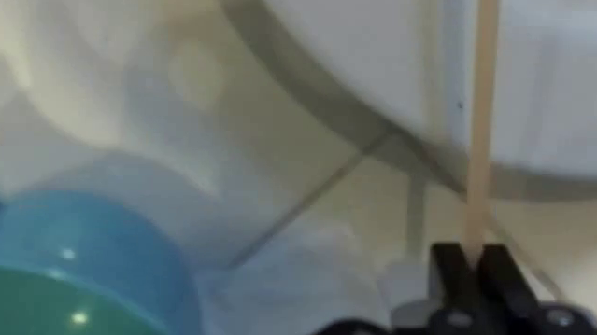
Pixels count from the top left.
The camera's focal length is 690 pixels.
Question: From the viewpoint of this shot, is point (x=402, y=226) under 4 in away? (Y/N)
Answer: N

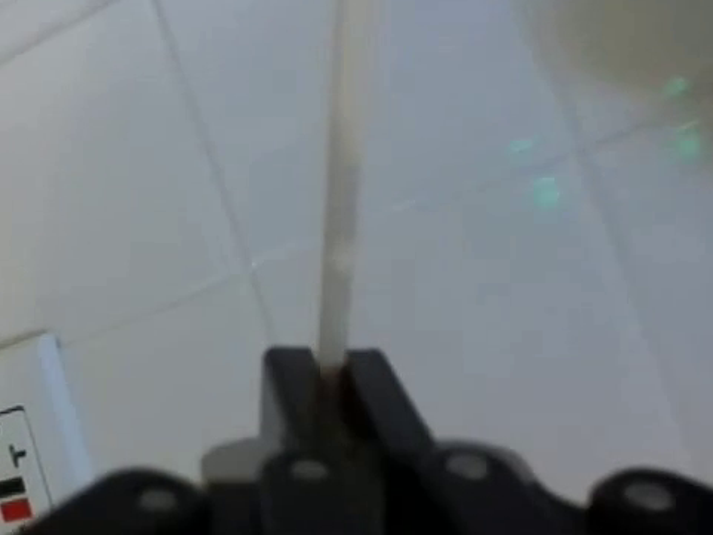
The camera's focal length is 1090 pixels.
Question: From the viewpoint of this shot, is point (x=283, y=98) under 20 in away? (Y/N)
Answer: Y

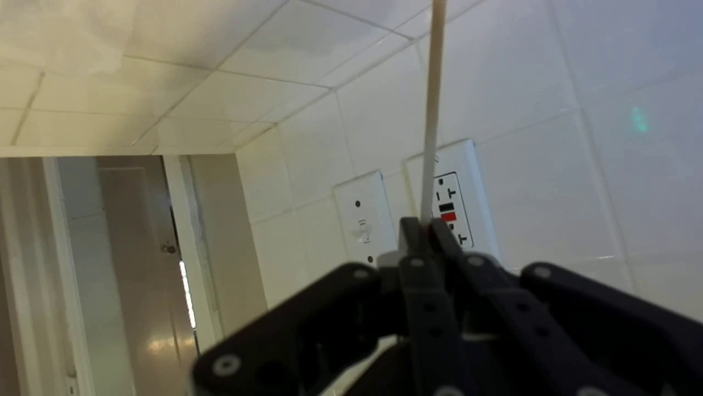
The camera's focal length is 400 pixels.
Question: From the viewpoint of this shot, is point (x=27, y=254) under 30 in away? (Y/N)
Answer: N

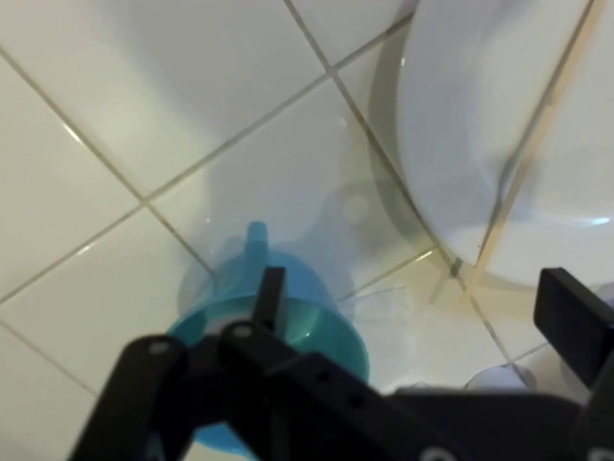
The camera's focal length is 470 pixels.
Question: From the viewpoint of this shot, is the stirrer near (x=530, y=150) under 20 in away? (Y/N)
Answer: Y

